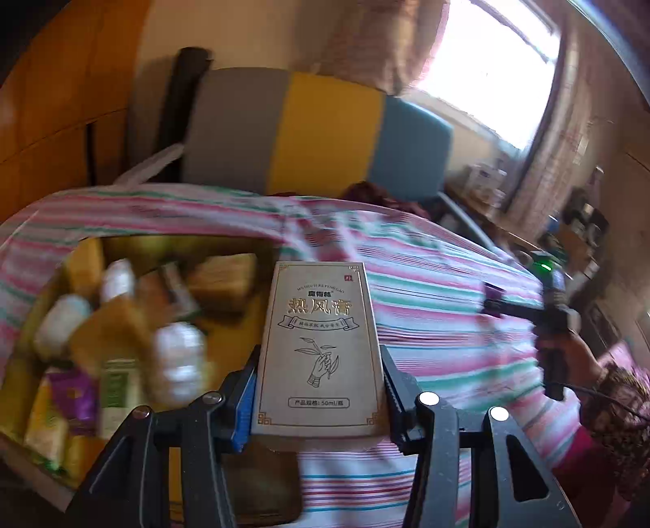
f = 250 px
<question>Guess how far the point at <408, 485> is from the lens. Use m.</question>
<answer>Approximately 0.153 meters.</answer>
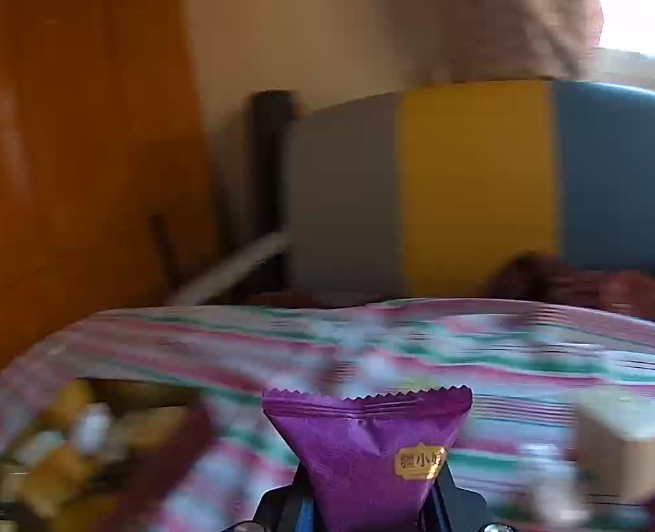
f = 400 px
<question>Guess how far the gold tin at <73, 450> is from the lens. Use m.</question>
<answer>Approximately 0.318 meters.</answer>
